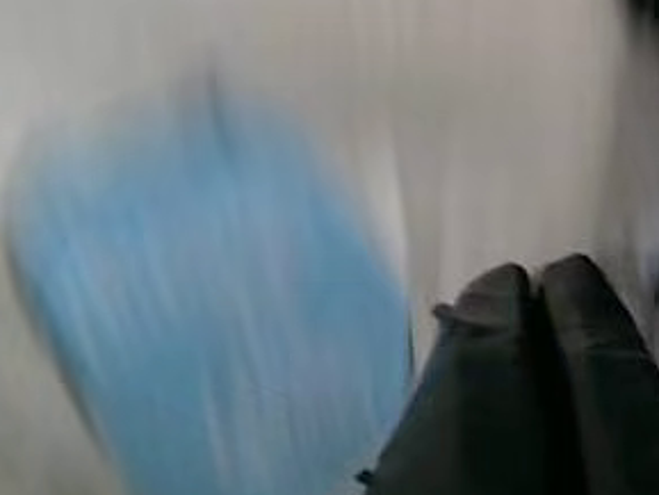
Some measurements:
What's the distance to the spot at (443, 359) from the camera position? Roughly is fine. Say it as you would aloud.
eighty-one millimetres
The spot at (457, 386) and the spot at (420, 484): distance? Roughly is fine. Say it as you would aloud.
nine millimetres
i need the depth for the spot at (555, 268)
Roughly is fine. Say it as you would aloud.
one hundred four millimetres
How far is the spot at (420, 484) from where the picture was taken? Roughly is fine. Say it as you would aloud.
seventy-one millimetres
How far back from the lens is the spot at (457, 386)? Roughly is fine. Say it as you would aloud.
seventy-six millimetres
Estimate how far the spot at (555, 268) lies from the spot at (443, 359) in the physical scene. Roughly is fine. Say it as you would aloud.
twenty-nine millimetres
